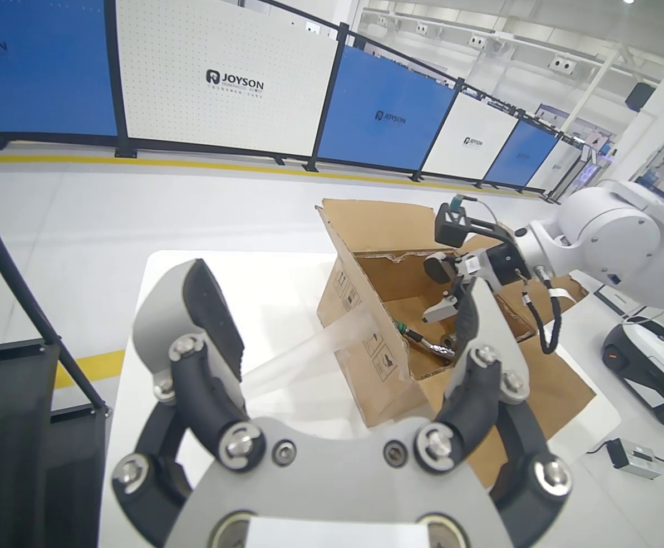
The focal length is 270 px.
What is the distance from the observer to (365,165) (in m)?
2.858

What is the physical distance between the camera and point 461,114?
9.263ft

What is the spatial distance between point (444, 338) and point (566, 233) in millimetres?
331

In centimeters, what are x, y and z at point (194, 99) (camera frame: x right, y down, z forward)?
(-99.2, -125.4, 184.5)

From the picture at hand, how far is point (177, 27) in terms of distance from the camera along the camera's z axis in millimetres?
1525

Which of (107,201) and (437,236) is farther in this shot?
(107,201)

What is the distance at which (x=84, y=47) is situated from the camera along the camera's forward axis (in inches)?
55.02

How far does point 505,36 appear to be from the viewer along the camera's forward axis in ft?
14.144

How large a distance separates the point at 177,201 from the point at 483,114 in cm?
333.6

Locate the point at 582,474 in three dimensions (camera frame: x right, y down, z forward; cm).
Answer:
(120.1, 97.0, 113.8)

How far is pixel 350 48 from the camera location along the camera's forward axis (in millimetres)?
2011

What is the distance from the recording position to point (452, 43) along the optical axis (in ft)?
14.278

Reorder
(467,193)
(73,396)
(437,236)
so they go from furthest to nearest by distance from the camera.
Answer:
(467,193), (73,396), (437,236)

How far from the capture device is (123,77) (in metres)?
1.591

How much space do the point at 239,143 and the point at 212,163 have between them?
0.905 ft

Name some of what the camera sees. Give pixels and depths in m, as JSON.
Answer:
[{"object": "box", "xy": [360, 328], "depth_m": 0.363}]

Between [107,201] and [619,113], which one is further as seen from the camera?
[619,113]

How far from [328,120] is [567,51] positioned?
5.697m
